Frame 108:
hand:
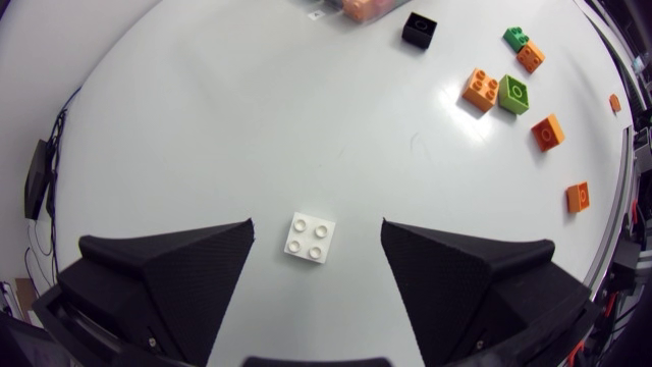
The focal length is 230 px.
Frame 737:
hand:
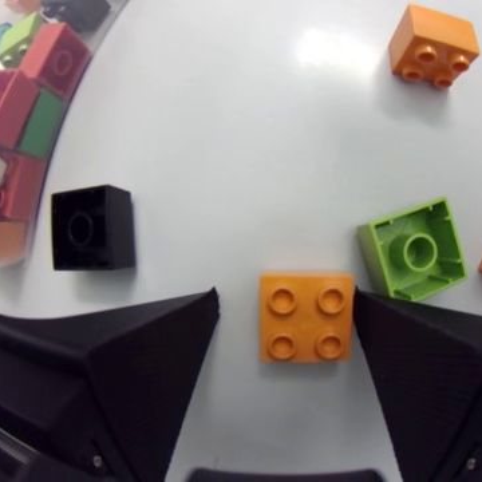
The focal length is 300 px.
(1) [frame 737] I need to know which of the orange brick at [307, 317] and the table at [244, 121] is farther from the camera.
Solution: The table
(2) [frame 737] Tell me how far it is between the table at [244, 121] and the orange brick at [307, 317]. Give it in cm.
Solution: 8.2 cm
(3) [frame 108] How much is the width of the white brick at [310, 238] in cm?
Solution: 3.2 cm
